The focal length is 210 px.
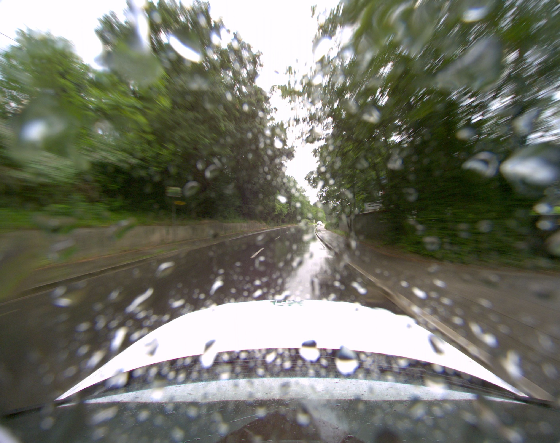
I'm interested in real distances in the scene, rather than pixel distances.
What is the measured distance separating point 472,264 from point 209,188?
1793cm

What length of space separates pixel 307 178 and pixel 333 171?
6.02ft

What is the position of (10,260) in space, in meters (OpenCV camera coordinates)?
(-7.30, 1.06, 5.59)

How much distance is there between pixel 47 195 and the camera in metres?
6.97

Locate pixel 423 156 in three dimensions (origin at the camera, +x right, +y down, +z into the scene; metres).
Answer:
(4.64, -2.09, 6.98)

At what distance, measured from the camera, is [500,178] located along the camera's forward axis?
7.17m

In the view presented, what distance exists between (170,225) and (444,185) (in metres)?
14.0

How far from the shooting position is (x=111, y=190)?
11345 mm

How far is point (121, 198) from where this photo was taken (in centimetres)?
1201

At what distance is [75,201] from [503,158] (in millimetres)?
14273

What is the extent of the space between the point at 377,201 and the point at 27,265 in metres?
13.5

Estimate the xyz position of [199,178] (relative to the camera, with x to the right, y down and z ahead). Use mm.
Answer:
(-7198, -3496, 17965)

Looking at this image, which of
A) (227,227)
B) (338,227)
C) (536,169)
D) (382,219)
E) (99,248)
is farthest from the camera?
(338,227)

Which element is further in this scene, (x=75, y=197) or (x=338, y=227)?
(x=338, y=227)

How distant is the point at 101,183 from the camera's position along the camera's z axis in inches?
359

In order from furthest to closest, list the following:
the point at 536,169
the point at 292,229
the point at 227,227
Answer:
the point at 292,229 > the point at 227,227 > the point at 536,169

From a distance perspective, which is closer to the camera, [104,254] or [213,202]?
[104,254]

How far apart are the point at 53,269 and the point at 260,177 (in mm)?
22375

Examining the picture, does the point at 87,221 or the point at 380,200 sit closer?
the point at 87,221

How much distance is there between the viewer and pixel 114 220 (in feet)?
30.0

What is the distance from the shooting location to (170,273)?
1285 cm

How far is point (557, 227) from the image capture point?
6950 millimetres

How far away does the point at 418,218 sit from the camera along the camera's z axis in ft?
26.4
